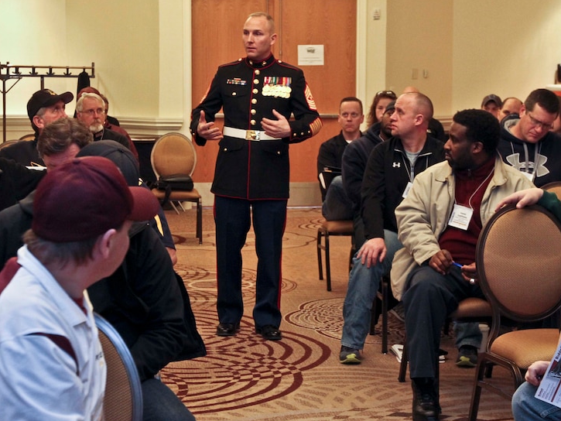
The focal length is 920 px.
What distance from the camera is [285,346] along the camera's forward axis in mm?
5299

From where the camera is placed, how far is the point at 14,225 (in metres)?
2.56

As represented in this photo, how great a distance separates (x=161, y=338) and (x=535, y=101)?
3303 millimetres

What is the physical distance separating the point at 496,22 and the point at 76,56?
578 cm

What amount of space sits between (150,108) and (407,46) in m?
3.34

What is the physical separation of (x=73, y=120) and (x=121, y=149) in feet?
2.20

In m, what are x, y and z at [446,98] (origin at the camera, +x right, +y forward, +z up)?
(2.24, 12.42, 1.51)

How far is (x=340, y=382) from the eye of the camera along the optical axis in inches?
182

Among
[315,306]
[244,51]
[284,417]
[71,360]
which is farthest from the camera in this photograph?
[244,51]

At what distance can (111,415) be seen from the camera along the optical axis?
2.19 m

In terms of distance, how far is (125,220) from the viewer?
1.89 m

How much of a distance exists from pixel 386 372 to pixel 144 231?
7.95 ft

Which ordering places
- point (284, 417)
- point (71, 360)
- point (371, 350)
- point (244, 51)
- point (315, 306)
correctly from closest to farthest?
point (71, 360) → point (284, 417) → point (371, 350) → point (315, 306) → point (244, 51)

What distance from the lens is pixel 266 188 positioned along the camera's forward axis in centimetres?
546

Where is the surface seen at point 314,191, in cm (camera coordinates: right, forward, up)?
(43, 1160, 24)

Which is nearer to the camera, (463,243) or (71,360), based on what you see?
(71,360)

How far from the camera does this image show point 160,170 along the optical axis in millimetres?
8990

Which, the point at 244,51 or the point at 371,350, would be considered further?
the point at 244,51

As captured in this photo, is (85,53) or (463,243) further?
(85,53)

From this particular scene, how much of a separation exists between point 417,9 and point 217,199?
6986mm

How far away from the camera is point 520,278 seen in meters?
3.79

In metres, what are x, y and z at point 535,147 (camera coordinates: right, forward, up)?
(1.48, 5.35, 0.37)

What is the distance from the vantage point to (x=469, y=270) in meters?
4.20
